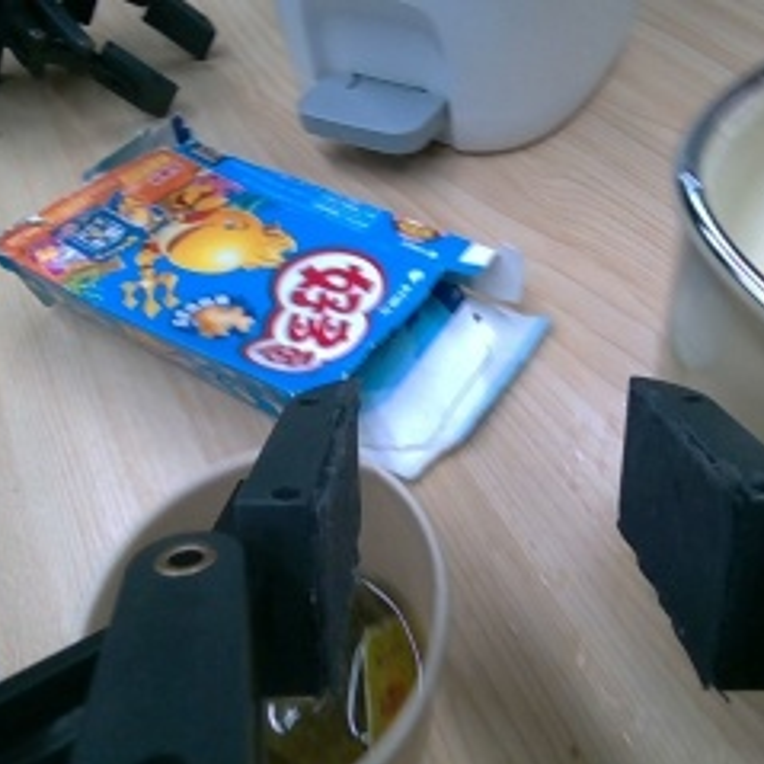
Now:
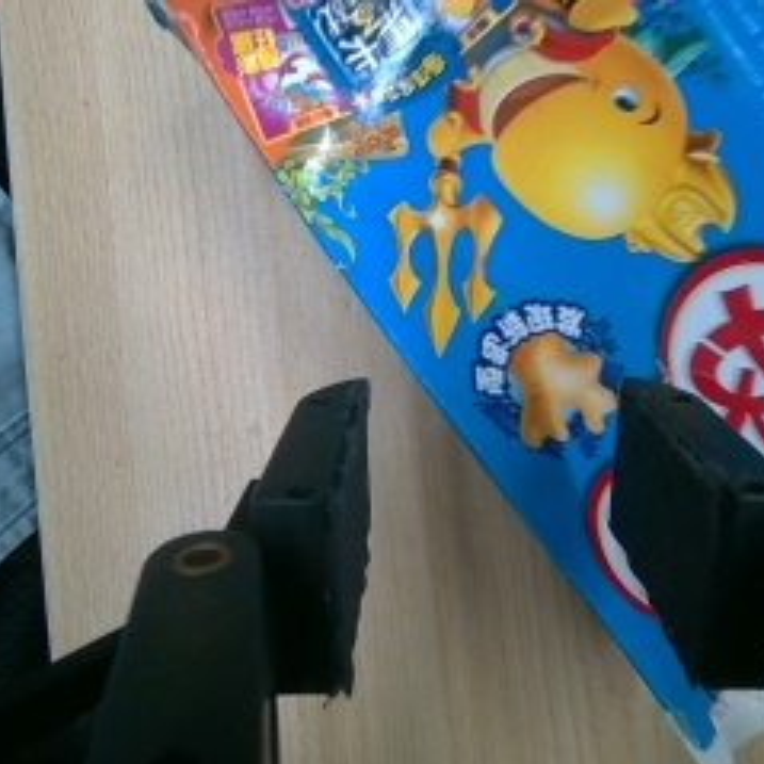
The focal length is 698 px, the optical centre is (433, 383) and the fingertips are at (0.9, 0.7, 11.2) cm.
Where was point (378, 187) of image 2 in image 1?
[113, 279]
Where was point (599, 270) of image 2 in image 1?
[232, 280]
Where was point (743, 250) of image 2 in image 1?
[304, 254]
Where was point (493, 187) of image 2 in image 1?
[171, 267]
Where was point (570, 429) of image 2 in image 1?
[230, 332]
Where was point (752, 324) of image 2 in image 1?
[319, 276]
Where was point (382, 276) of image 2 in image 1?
[118, 302]
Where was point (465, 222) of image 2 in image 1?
[159, 281]
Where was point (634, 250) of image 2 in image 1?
[248, 269]
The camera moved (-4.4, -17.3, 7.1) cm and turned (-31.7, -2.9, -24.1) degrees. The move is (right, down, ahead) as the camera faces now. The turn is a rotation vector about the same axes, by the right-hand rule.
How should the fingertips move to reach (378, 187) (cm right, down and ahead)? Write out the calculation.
Match in image 1: (113, 279)
Lens distortion: small
Corrected for the turn = (113, 279) rotated by (31.7, 2.9, 24.1) degrees = (241, -365)
Disparity in y = -365 − 187 = -552 px
Pixels from centre = -365 − 383 = -748 px
Depth = (focal length × move down − pixels from centre × move ahead) ÷ disparity = (698 × (-17.3) − (-748) × 7.1) ÷ (-552) = (-12075.4 − (-5310.8)) ÷ (-552) = -6764.6 ÷ (-552) = 12.3 cm
Right of the camera = (x − centre x) × depth ÷ focal length = (378 − 433) × 12.3 ÷ 698 = -1.0 cm
Down from the camera = (y − centre y) × depth ÷ focal length = (187 − 383) × 12.3 ÷ 698 = -3.5 cm
Offset = (right, down, depth) − fingertips = (-1.0, -3.5, 12.3) − (0.9, 0.7, 11.2) = (-1.9, -4.2, 1.1) cm
Is that point where the fingertips would close? no
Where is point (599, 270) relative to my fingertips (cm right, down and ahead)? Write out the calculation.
Match in image 1: (232, 280)
Lens distortion: small
Corrected for the turn = (232, 280) rotated by (31.7, 2.9, 24.1) degrees = (387, -289)
Disparity in y = -289 − 270 = -559 px
Pixels from centre = -289 − 383 = -672 px
Depth = (focal length × move down − pixels from centre × move ahead) ÷ disparity = (698 × (-17.3) − (-672) × 7.1) ÷ (-559) = (-12075.4 − (-4771.2)) ÷ (-559) = -7304.2 ÷ (-559) = 13.1 cm
Right of the camera = (x − centre x) × depth ÷ focal length = (599 − 433) × 13.1 ÷ 698 = 3.1 cm
Down from the camera = (y − centre y) × depth ÷ focal length = (270 − 383) × 13.1 ÷ 698 = -2.1 cm
Offset = (right, down, depth) − fingertips = (3.1, -2.1, 13.1) − (0.9, 0.7, 11.2) = (2.2, -2.8, 1.9) cm
Is that point where the fingertips would close? no
